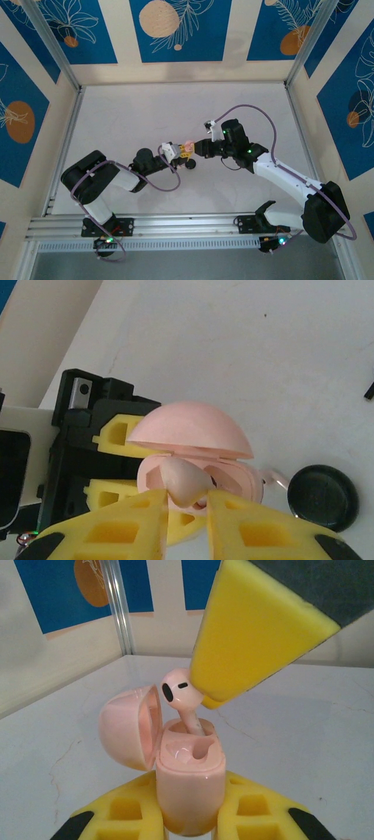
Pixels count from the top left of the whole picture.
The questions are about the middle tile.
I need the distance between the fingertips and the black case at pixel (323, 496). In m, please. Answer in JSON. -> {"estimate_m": 0.154}
